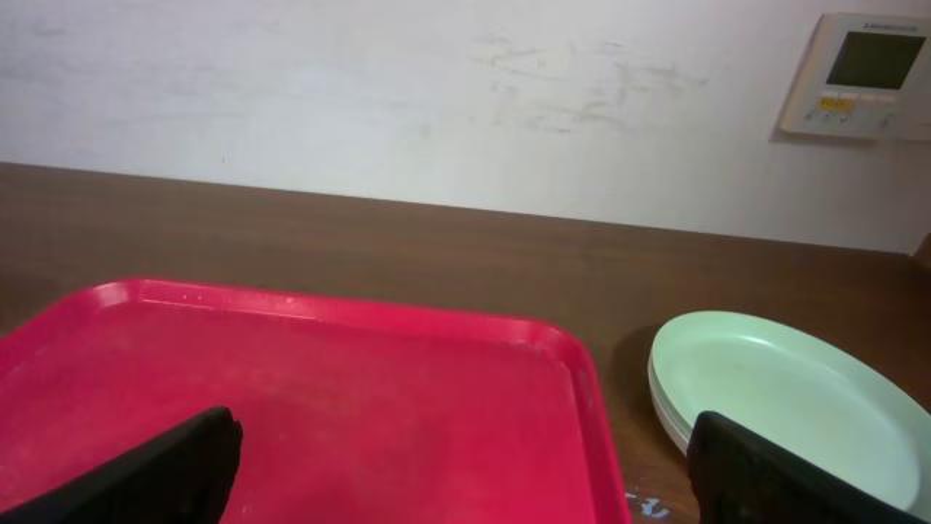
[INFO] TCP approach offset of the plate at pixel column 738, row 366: 9.3 inches
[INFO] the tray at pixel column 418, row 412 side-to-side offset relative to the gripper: Left 1.2 inches
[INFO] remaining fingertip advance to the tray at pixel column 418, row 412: 6.7 inches
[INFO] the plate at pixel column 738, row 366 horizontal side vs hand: Right
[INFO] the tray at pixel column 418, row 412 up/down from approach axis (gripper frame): Down 6.0 inches
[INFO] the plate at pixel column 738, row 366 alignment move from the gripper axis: Right 8.7 inches, down 6.4 inches
